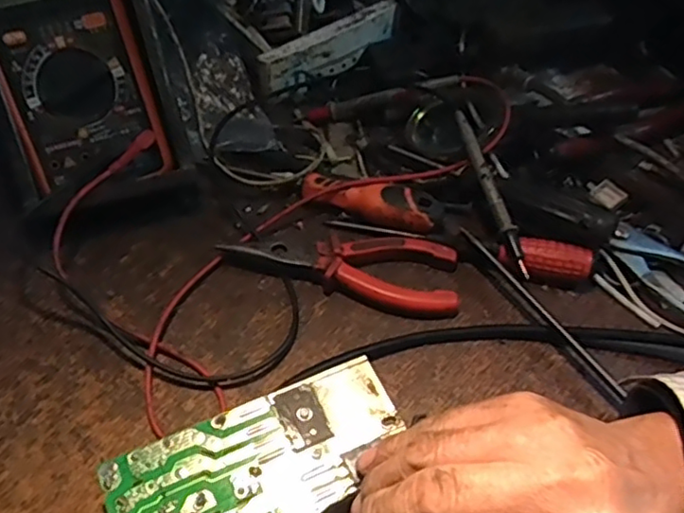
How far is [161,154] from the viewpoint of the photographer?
1.351 feet

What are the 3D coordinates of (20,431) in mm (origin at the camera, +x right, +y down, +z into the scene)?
(-172, 93, 321)

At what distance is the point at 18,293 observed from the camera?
1.237 ft

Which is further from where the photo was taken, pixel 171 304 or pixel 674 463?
pixel 171 304

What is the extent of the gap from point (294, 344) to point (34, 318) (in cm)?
15.7

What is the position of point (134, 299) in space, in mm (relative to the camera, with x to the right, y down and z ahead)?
(-128, 27, 379)

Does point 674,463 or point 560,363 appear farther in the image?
point 560,363

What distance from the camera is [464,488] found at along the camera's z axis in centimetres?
21.6

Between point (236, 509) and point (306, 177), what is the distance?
23.0cm

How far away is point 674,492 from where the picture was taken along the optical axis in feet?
0.81

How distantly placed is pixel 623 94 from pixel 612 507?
1.134 ft

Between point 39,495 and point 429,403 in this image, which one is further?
point 429,403

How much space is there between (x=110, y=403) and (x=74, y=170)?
0.500 ft

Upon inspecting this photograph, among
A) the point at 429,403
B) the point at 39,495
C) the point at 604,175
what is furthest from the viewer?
the point at 604,175

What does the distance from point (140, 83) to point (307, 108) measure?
0.15 m

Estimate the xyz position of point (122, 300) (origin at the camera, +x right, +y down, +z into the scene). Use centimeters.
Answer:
(-13.6, 2.7, 37.8)

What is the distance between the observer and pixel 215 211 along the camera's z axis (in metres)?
0.43

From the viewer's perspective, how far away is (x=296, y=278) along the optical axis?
0.39 meters

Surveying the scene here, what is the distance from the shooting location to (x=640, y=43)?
514 millimetres

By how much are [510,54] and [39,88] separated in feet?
1.04

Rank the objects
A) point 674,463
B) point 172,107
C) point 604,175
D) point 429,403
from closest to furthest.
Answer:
point 674,463, point 429,403, point 172,107, point 604,175

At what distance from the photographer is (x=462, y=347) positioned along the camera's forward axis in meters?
0.37

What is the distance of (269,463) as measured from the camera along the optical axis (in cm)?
28.3
